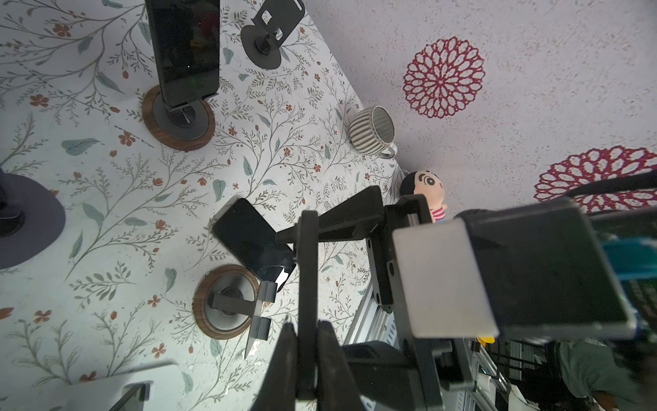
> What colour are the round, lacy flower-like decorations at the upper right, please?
Red
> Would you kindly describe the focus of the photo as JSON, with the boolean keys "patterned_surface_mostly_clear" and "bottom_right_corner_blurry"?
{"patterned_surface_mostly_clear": true, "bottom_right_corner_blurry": true}
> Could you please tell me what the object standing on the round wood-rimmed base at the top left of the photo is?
A dark smartphone on a stand
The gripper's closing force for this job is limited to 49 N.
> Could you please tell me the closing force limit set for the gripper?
49 N
> Can you estimate how wide the ribbed striped cup at pixel (372,130) actually is? A rough figure will do.
About 11 centimeters
